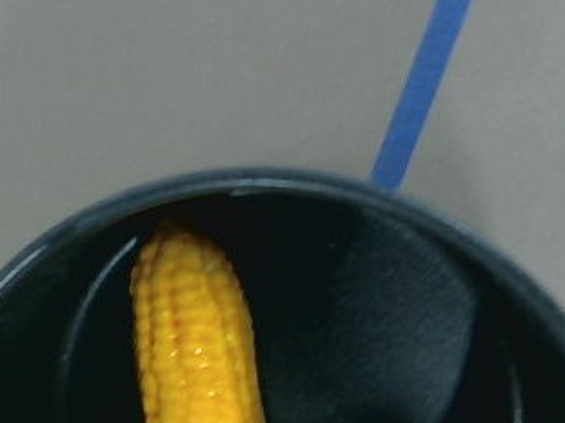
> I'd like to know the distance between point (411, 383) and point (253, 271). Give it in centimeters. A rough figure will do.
6 centimeters
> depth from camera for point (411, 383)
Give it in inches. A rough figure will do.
11 inches
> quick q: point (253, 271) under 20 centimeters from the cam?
no
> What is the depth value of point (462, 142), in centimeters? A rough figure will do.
27 centimeters
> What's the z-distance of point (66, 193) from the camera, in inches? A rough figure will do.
11 inches
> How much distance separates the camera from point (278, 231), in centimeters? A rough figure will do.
27 centimeters
